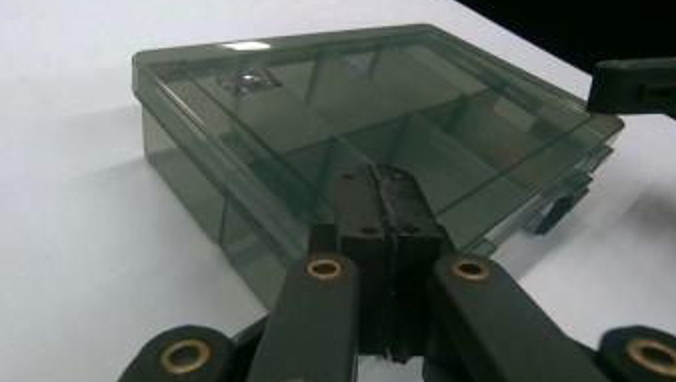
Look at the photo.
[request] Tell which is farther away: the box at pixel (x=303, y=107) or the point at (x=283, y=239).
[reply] box at pixel (x=303, y=107)
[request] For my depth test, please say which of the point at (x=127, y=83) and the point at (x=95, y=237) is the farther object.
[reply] point at (x=127, y=83)
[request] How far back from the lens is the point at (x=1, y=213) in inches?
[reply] 5.8
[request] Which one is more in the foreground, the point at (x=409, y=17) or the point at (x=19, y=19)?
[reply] point at (x=19, y=19)
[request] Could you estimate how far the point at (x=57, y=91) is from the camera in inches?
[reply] 8.0
